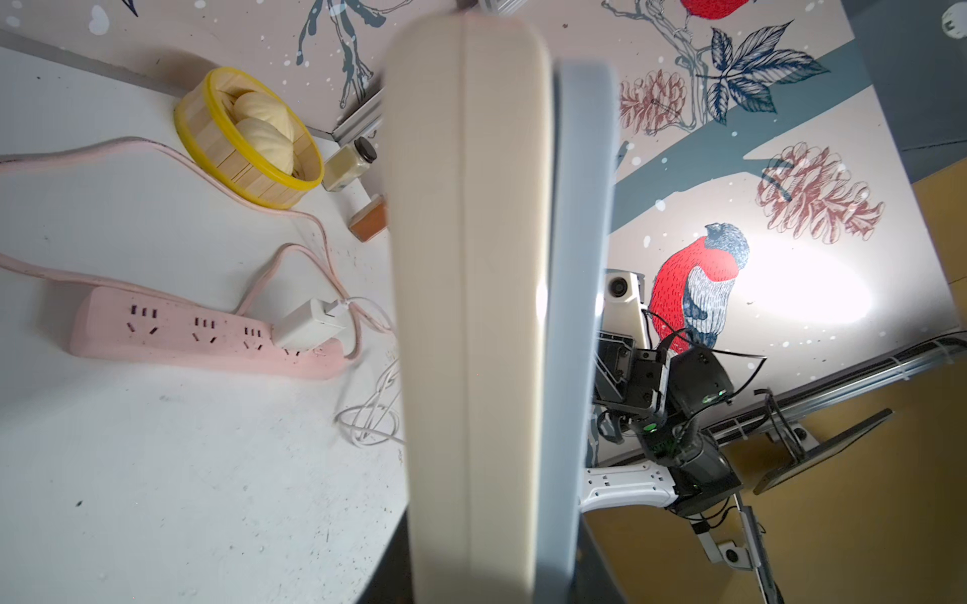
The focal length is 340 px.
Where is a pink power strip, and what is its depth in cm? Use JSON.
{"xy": [129, 325], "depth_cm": 25.2}
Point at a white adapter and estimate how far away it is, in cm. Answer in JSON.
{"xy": [317, 321], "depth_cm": 34.0}
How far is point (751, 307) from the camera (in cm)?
75.7
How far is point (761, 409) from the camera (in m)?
0.782
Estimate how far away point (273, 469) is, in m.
0.322
